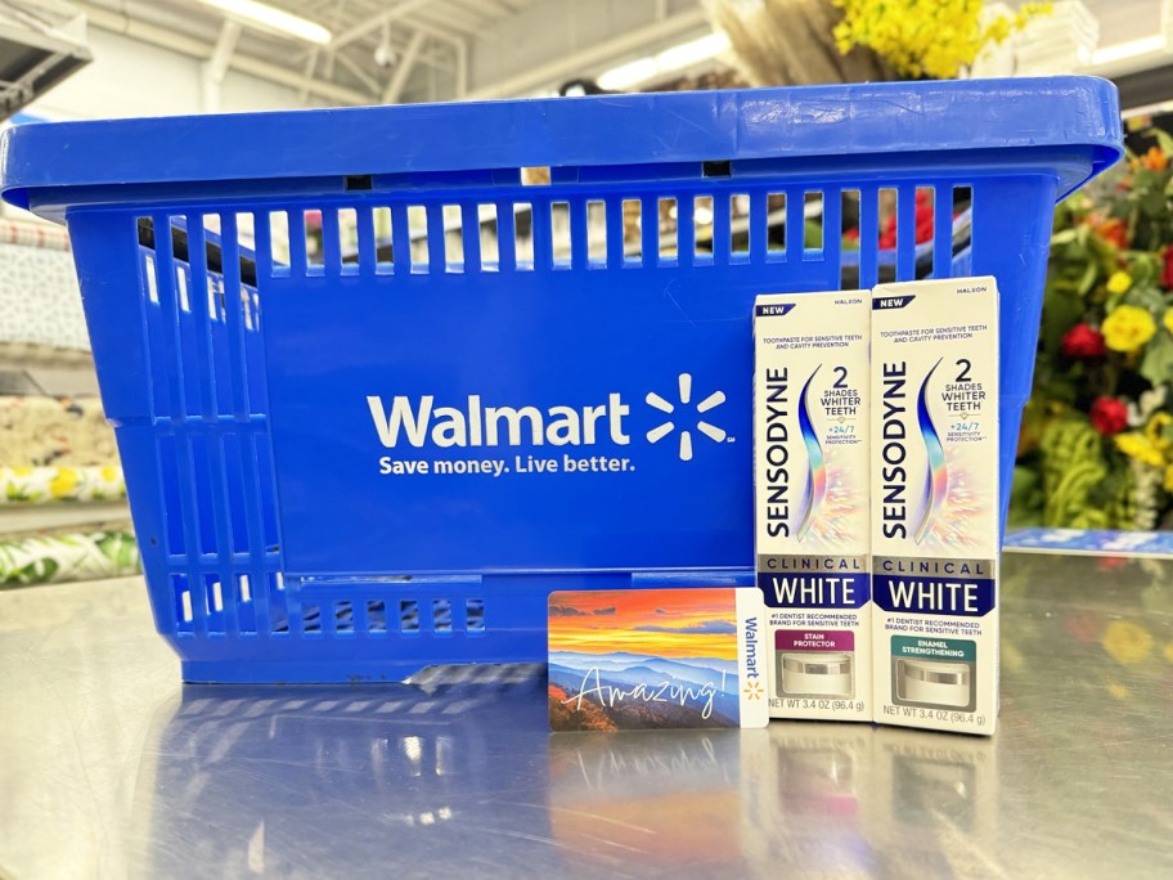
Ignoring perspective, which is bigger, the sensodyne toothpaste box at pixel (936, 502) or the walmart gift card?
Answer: When sizing up the sensodyne toothpaste box at pixel (936, 502) and the walmart gift card, the larger one is the sensodyne toothpaste box.
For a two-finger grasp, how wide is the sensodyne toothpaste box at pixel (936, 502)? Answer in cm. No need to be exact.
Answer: The width across the sensodyne toothpaste box at pixel (936, 502) works out to 5 centimeters.
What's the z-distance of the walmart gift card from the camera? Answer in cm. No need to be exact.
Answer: The walmart gift card sits 43 centimeters from the camera.
